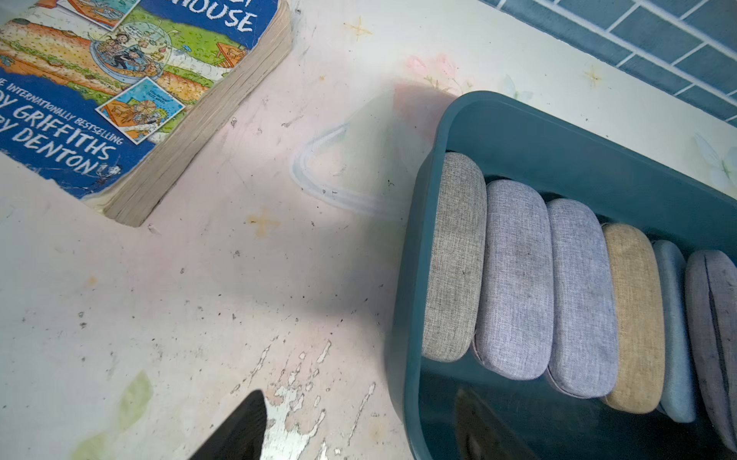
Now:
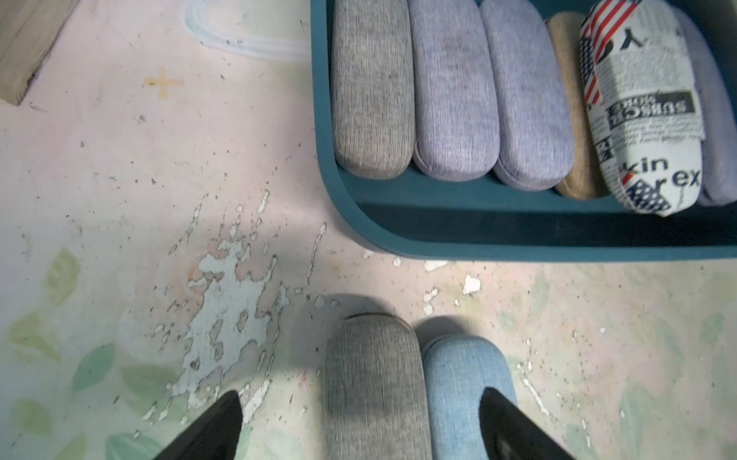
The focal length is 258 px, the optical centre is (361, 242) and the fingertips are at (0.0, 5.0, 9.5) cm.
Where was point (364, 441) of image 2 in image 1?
out of view
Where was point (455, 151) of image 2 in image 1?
[510, 359]
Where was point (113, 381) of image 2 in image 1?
out of view
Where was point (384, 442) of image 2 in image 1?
out of view
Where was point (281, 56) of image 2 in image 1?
[365, 210]
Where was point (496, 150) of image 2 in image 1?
[546, 361]
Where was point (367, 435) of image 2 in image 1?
out of view
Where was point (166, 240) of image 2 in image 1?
[231, 378]
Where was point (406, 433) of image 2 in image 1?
out of view
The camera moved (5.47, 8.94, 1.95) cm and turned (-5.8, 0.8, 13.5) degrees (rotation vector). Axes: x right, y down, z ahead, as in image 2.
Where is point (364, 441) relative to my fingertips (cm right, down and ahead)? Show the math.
In image 1: out of view, so can't triangulate
Depth ≈ 13.4 cm
Right of the camera ≈ 0.2 cm
Down from the camera ≈ 9.7 cm
From the fingertips = (right, down, depth) − fingertips = (0.2, 9.7, 13.4) − (0.0, 5.0, 9.5) = (0.2, 4.7, 3.9) cm
Between the fingers? no
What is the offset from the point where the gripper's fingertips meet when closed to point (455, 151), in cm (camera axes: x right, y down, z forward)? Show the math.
In image 1: (510, 359)
Lens distortion: small, but non-square pixels can throw off triangulation
Depth ≈ 17.2 cm
Right of the camera ≈ 6.3 cm
Down from the camera ≈ -5.7 cm
From the fingertips = (right, down, depth) − fingertips = (6.3, -5.7, 17.2) − (0.0, 5.0, 9.5) = (6.3, -10.7, 7.7) cm
Between the fingers? no
